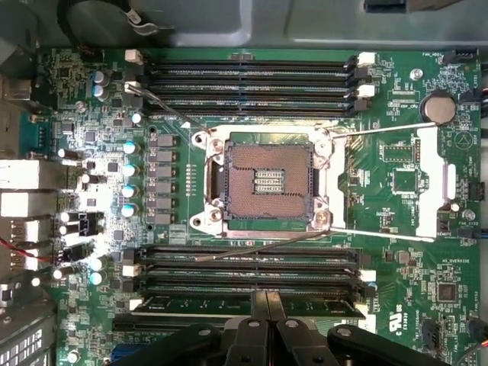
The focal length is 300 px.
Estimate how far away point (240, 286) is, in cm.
20.1
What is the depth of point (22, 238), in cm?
19.0
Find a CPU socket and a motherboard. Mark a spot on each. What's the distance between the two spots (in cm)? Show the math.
CPU socket: pixel (271, 175), depth ≈ 20.3 cm
Motherboard: pixel (336, 155), depth ≈ 19.4 cm
Difference in the image plane ≈ 4.3 cm
Depth difference = 20.3 - 19.4 = 0.9 cm
Distance = sqrt(difference in the image plane^2 + depth difference^2) = sqrt(4.3^2 + 0.9^2) = 4.4 cm
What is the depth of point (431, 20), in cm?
17.1
